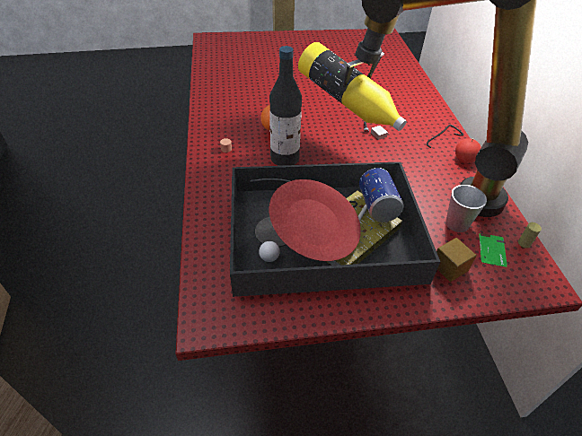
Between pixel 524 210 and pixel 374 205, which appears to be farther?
pixel 524 210

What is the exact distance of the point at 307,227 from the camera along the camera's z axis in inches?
35.63

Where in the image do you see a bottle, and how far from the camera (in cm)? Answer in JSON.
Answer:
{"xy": [285, 113], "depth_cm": 101.1}

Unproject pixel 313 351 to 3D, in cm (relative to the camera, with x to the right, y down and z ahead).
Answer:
(7.6, 45.3, 150.5)

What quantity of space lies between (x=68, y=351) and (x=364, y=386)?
980 mm

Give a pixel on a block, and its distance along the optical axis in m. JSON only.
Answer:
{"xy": [454, 259], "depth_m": 0.864}

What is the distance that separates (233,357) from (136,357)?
0.318m

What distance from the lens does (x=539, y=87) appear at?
1133mm

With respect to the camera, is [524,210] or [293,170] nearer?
[293,170]

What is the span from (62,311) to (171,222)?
1.736 feet

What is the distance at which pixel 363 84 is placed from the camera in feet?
3.356

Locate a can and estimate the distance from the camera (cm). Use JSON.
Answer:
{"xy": [381, 195], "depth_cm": 90.4}

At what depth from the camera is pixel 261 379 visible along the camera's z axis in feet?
4.712

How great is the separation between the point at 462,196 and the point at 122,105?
2.099 metres

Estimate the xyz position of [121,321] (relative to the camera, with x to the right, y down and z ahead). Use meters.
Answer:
(-0.592, 0.363, 1.572)

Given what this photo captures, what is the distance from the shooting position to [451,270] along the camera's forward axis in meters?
0.876

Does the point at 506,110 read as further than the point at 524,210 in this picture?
No

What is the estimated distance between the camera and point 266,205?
1.029 m

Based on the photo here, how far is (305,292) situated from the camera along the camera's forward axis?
2.862 feet

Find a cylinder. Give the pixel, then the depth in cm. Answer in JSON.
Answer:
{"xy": [529, 235], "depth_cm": 93.3}

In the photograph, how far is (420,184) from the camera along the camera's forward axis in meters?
1.096
